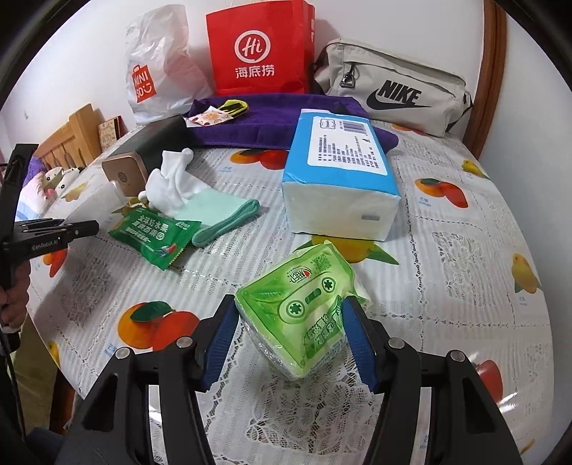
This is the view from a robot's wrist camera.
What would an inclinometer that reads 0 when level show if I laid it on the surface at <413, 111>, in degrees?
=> About 87 degrees
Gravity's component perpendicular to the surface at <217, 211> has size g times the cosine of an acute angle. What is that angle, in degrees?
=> About 1 degree
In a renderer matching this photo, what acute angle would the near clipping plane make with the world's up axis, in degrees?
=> About 48 degrees
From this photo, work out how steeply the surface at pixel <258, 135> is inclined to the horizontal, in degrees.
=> About 78 degrees
